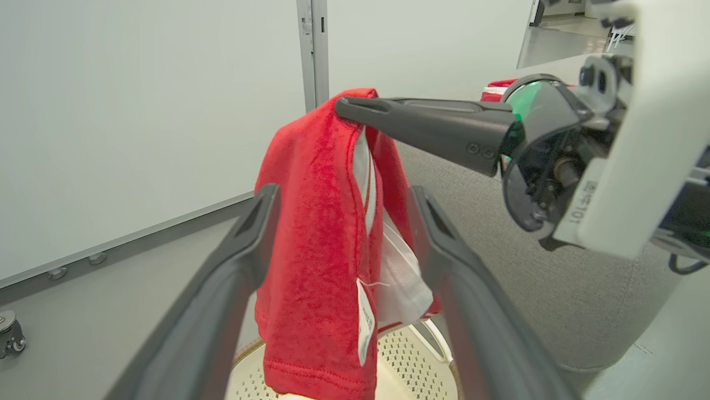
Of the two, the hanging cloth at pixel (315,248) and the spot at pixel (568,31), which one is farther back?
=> It's the spot at pixel (568,31).
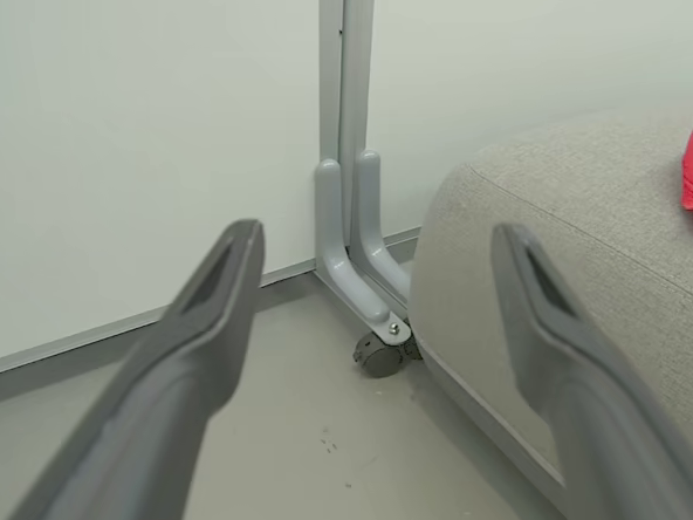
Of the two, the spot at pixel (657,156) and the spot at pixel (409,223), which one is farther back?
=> It's the spot at pixel (409,223).
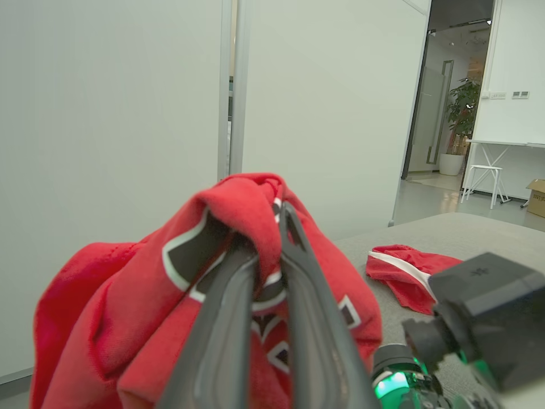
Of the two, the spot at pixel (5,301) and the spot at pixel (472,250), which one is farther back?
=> It's the spot at pixel (472,250).
